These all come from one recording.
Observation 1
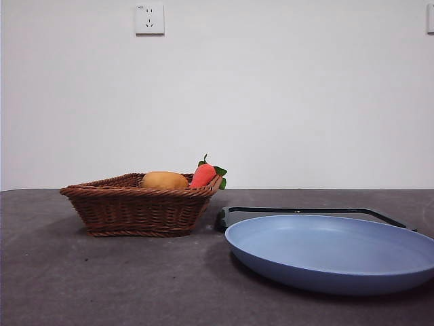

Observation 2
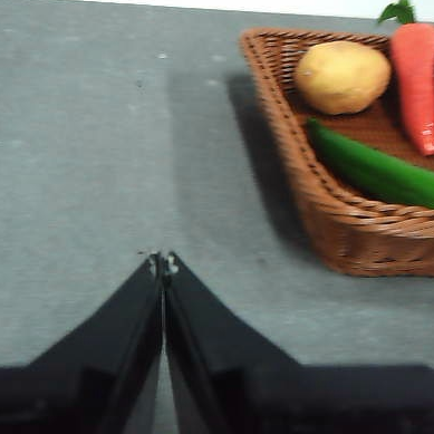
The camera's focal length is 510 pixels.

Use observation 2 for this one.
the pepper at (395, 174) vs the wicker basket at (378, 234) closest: the wicker basket
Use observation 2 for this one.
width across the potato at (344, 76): 82 mm
